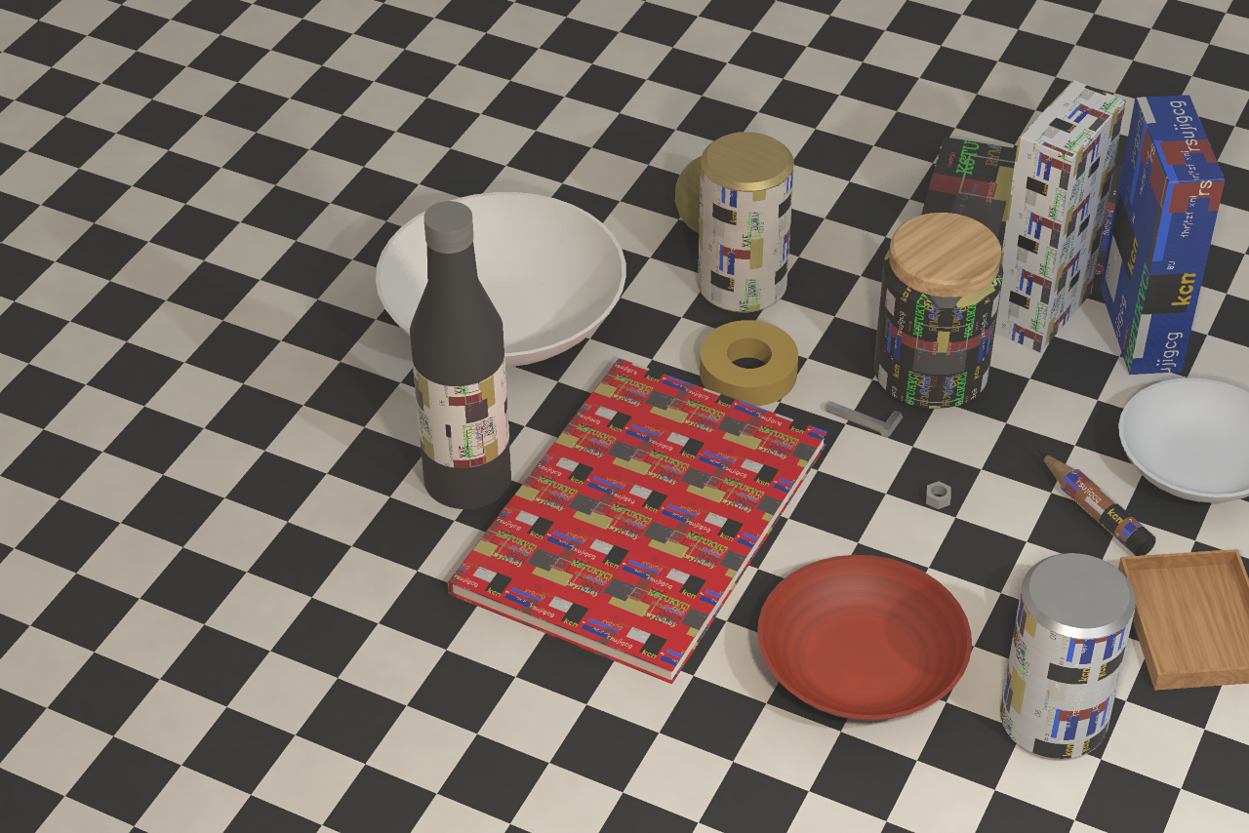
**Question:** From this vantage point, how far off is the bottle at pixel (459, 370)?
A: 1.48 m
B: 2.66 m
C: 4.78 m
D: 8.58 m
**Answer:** A

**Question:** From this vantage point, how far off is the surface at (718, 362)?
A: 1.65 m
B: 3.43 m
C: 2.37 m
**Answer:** A

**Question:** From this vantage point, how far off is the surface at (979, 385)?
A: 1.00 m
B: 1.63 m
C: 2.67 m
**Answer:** B

